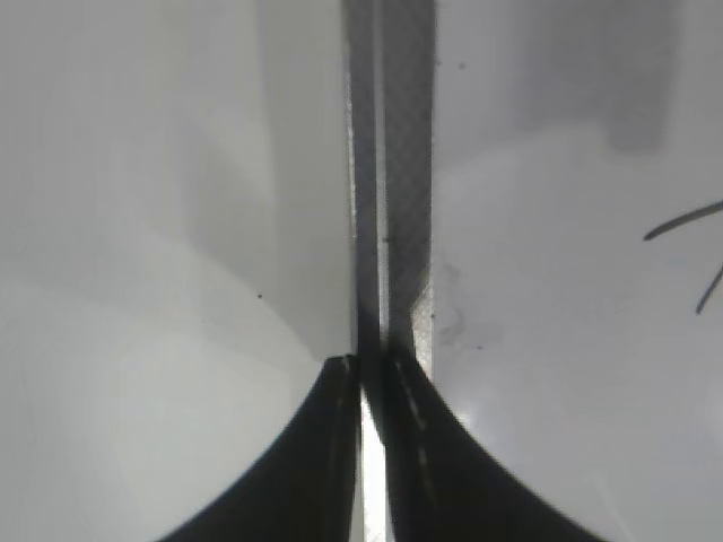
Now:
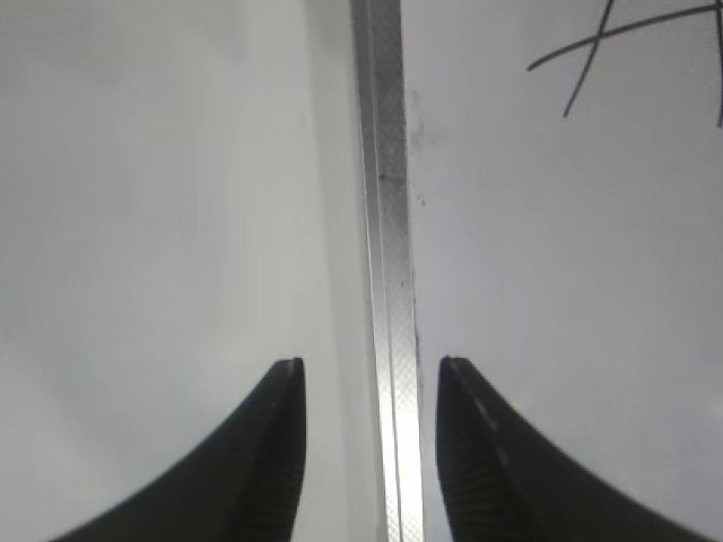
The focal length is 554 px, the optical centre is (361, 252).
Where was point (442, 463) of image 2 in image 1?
on the gripper
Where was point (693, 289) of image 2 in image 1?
out of view
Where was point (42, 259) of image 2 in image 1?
out of view
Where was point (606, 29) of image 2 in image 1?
out of view
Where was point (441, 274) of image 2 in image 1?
hidden
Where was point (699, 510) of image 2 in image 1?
out of view
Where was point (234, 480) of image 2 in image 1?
on the gripper
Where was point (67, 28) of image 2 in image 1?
out of view
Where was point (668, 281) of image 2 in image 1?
out of view
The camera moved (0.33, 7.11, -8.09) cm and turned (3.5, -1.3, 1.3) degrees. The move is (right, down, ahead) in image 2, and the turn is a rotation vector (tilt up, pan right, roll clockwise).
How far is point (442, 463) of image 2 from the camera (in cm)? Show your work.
Same point in image 1: it moves with the camera, so can't triangulate
Estimated depth ≈ 11.2 cm
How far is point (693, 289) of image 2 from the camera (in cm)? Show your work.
Same point in image 1: out of view, so can't triangulate
Estimated depth ≈ 25.5 cm
